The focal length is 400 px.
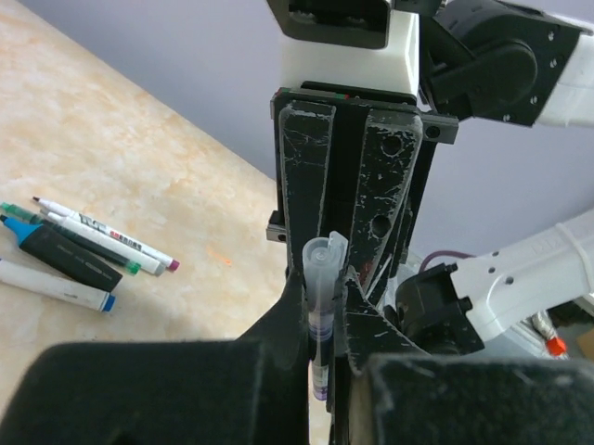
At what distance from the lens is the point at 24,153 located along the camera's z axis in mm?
391

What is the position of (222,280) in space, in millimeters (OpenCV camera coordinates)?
(-77, 61, 427)

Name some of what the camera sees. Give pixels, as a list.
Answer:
- clear cap (325, 260)

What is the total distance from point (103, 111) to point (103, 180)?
12.1 cm

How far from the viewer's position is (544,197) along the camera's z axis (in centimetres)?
62.9

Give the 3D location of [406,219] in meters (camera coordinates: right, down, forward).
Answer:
(0.053, -0.002, 0.189)

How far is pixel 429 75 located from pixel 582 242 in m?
0.215

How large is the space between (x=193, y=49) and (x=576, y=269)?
0.565 m

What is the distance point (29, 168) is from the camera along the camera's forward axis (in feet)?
1.260

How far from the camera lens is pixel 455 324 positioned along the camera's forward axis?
34.7 cm

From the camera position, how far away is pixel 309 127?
15.7 centimetres

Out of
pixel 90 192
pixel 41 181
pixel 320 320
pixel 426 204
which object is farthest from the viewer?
pixel 426 204

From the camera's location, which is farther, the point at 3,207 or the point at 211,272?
the point at 211,272

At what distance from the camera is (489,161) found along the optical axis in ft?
2.018

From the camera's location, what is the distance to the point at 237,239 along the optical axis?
484 millimetres

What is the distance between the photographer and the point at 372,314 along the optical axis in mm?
98

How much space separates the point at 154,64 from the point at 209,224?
30.8 cm

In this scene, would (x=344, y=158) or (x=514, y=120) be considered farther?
(x=514, y=120)
